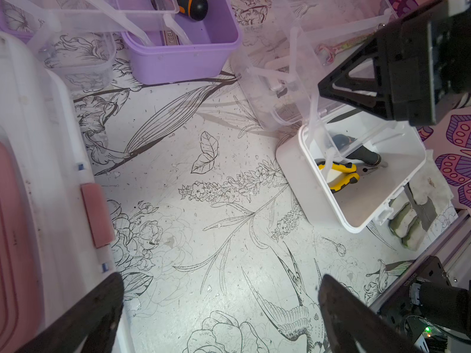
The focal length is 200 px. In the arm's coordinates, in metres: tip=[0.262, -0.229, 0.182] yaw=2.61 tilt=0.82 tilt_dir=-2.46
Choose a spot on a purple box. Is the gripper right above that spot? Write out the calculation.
Purple box: at (161, 64)
Going straight down, the gripper lands at: (174, 255)
Offset right in the picture ≈ -0.038 m
Offset up in the picture ≈ 0.220 m
Picture right, in the arm's axes = (cos(yaw), sin(yaw)) = (cos(2.61), sin(2.61)) = (-0.862, 0.507)
Picture up, in the arm's axes = (-sin(yaw), cos(yaw)) = (-0.507, -0.862)
Move = offset right × picture right + offset up × picture up = -0.038 × (-0.862, 0.507) + 0.220 × (-0.507, -0.862) = (-0.079, -0.209) m
Goal = tip + move = (0.262, -0.229) + (-0.079, -0.209) = (0.183, -0.438) m
Length of the move = √((-0.079)² + (-0.209)²) = 0.223 m
Lined up (within 0.02 m)? 0.223 ≥ 0.02, so no
